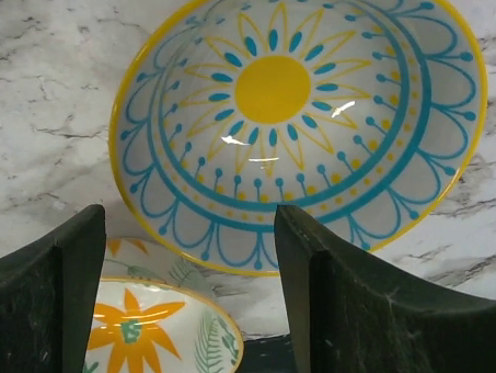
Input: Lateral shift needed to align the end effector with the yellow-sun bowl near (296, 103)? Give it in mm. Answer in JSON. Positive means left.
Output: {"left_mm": -44}
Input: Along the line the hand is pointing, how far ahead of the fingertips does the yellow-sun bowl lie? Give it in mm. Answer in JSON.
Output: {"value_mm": 54}
